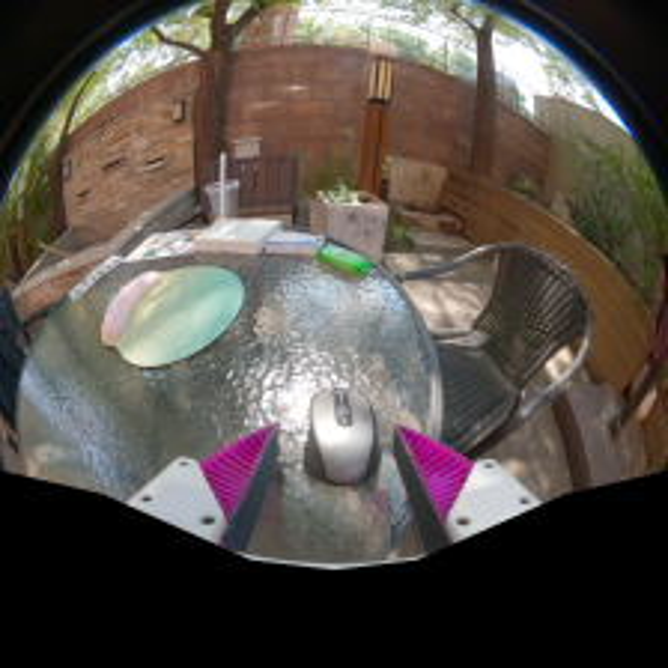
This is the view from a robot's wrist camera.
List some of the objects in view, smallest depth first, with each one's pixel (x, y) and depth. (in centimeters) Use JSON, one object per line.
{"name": "silver computer mouse", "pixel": [344, 448], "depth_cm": 18.2}
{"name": "green mouse pad", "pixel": [186, 311], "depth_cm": 32.2}
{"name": "green plastic object", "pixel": [332, 254], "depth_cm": 43.3}
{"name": "white box", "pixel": [234, 234], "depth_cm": 46.5}
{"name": "clear plastic cup", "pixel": [213, 192], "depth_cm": 48.9}
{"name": "black wicker chair", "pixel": [535, 305], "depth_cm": 63.9}
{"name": "wooden bench", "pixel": [269, 183], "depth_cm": 105.7}
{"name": "square planter", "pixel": [362, 225], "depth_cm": 165.2}

